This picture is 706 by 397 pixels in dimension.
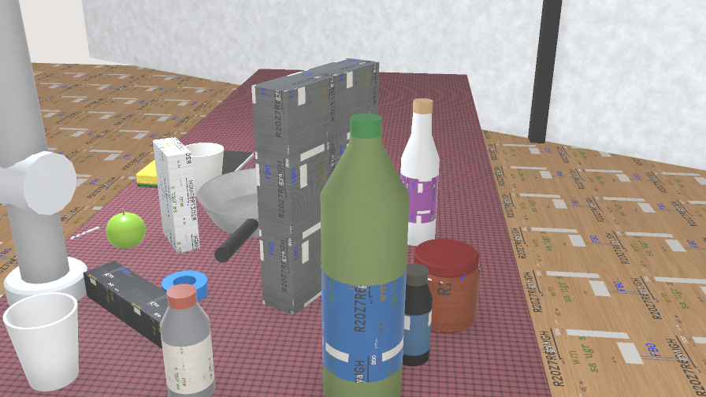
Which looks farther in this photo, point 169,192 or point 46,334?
point 169,192

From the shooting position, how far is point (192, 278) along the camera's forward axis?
94.1 cm

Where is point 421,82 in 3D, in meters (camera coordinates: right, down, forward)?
(0.224, -0.377, 2.169)

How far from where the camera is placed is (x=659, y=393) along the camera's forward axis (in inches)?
68.48

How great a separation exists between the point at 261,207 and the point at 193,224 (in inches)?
9.17

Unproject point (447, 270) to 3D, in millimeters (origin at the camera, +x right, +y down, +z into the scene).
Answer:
(115, 87, 810)

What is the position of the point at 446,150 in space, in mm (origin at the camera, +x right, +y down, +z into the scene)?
(213, -109, 1523)

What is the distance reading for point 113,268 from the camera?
3.021ft

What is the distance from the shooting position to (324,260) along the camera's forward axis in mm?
669

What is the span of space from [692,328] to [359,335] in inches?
67.19

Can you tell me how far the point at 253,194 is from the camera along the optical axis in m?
1.26

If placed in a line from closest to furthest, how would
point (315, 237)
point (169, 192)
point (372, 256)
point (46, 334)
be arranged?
1. point (372, 256)
2. point (46, 334)
3. point (315, 237)
4. point (169, 192)

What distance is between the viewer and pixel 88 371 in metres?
0.77

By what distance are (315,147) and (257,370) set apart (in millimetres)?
279

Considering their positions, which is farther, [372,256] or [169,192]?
[169,192]

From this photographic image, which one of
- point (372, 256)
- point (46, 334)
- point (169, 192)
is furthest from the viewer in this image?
point (169, 192)

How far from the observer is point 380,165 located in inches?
24.72

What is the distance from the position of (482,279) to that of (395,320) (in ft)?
1.08

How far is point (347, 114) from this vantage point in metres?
0.89

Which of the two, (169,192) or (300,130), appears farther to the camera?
(169,192)

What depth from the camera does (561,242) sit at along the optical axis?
2.56 m

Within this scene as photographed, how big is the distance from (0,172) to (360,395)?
0.52m

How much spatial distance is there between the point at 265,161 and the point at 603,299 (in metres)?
1.67
